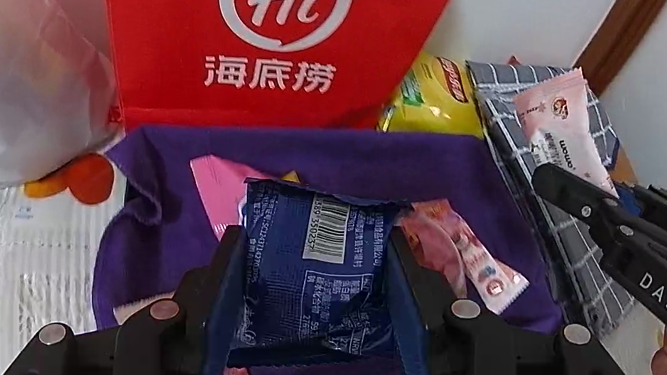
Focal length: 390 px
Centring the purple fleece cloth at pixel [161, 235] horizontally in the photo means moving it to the right.
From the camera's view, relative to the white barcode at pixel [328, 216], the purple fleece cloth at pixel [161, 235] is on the left.
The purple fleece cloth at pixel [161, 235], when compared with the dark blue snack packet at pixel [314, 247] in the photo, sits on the left.
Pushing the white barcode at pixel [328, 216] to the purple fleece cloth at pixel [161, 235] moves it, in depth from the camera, farther
